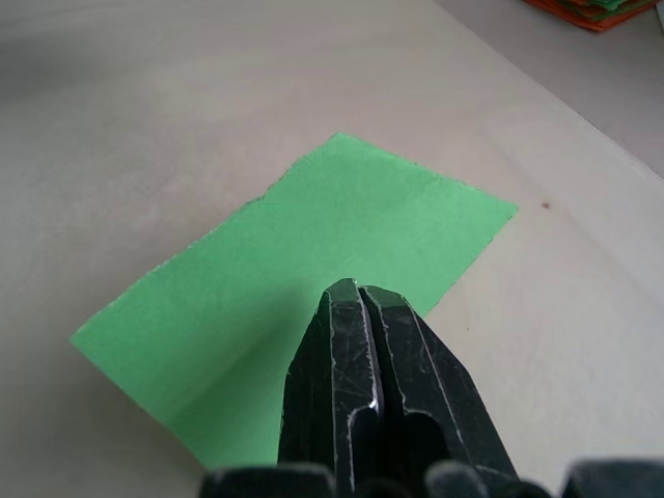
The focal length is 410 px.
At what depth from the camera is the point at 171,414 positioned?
0.330 feet

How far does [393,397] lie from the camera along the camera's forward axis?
0.061 m

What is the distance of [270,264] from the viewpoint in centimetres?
13.0

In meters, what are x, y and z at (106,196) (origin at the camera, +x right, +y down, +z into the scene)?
(-0.095, -0.021, 0.169)

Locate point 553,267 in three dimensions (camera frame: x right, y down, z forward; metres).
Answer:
(0.086, 0.008, 0.156)

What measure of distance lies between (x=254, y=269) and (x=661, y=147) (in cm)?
21.4

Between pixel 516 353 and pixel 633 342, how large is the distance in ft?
0.145

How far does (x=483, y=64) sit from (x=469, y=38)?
2.9 centimetres

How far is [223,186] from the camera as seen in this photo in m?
0.170

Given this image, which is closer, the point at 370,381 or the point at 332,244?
the point at 370,381

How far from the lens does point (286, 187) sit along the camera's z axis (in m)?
0.155

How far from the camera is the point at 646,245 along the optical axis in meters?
0.167

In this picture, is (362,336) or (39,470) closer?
(362,336)

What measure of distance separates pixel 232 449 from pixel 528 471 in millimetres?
84

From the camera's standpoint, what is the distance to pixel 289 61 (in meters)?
0.230

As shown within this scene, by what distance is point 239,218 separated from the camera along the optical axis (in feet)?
0.496

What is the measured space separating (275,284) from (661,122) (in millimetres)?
229

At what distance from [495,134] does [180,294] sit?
0.166 meters

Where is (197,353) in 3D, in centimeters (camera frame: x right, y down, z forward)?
(-3.5, 2.8, 10.6)

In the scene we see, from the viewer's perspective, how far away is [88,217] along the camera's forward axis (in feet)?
0.534

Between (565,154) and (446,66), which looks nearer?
(565,154)

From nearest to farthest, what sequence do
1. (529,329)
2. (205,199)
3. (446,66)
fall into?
(529,329)
(205,199)
(446,66)

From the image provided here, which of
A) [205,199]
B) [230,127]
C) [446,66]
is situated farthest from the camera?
[446,66]
